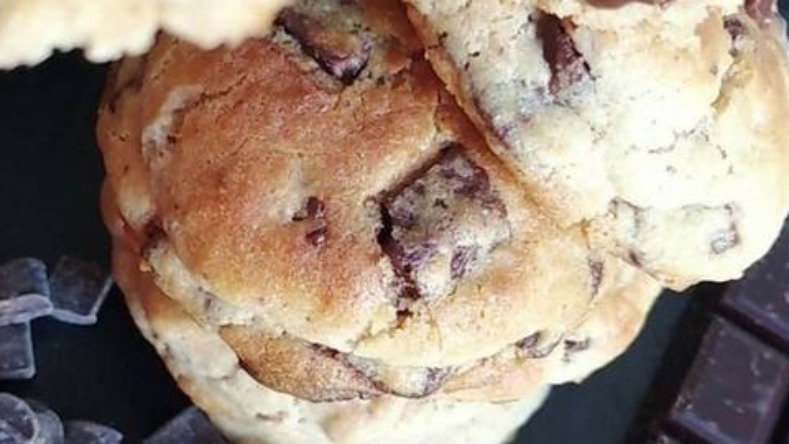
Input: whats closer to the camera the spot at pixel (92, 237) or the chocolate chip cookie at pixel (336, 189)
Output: Closer: the chocolate chip cookie at pixel (336, 189)
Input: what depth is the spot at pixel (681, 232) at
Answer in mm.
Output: Depth: 345mm.
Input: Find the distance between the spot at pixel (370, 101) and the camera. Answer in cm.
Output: Looks like 34.9cm.
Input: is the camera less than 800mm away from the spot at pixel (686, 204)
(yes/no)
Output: Yes.
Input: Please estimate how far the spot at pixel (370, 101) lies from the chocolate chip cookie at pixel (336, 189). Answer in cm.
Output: Somewhere around 1.6cm.
